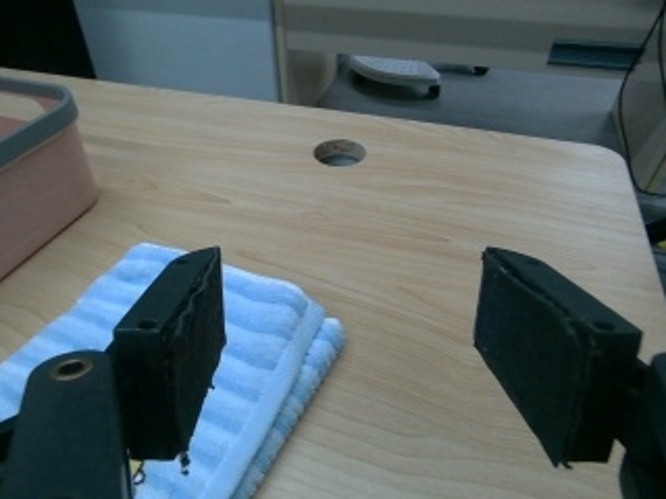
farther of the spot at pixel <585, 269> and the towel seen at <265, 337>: The spot at pixel <585, 269>
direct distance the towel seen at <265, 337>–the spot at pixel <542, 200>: 25 centimetres
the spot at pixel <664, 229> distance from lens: 109 centimetres
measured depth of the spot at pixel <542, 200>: 37 centimetres
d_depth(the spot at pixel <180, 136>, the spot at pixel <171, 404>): 39 centimetres
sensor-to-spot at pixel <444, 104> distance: 179 centimetres
